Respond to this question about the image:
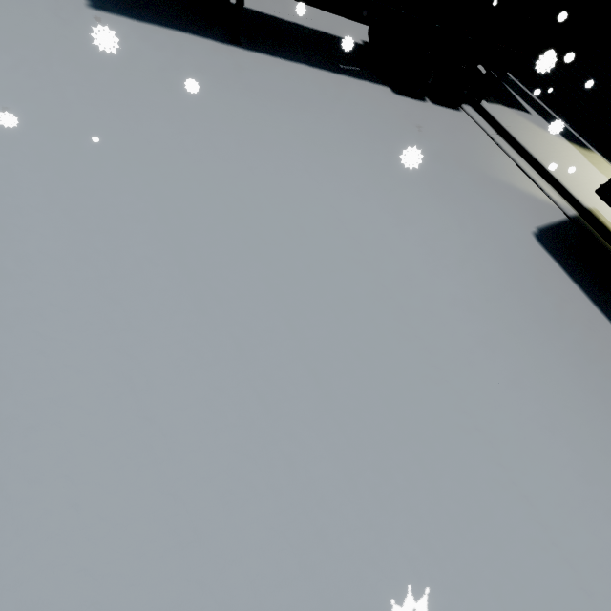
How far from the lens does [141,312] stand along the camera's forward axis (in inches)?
122

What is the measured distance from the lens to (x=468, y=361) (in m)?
4.18

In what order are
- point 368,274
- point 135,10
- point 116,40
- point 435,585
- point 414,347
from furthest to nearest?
1. point 135,10
2. point 368,274
3. point 414,347
4. point 435,585
5. point 116,40

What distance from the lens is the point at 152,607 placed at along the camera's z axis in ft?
7.03

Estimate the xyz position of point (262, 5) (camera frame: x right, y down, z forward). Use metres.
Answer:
(-1.13, -7.79, 7.92)

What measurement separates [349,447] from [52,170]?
4.60 meters

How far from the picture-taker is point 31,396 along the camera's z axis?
2.49m

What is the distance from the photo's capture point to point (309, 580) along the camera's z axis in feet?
8.16

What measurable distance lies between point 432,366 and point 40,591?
13.3 ft

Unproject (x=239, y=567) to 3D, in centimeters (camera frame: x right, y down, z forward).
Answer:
(-52, 205, 239)

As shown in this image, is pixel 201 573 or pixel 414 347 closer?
pixel 201 573

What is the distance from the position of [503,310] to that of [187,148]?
18.0ft

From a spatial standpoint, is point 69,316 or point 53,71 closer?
point 69,316

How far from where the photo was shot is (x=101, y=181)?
147 inches

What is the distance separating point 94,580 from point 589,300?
323 inches

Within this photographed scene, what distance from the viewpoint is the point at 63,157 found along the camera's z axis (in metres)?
3.73

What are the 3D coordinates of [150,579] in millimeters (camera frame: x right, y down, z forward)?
(-1123, 1979, 2211)

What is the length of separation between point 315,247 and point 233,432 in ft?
8.56

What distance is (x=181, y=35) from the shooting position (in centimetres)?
595

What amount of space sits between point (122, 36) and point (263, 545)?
7.78m

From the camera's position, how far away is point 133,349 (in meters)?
2.92

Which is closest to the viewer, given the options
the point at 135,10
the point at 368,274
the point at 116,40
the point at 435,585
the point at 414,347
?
the point at 116,40

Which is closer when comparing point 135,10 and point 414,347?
point 414,347
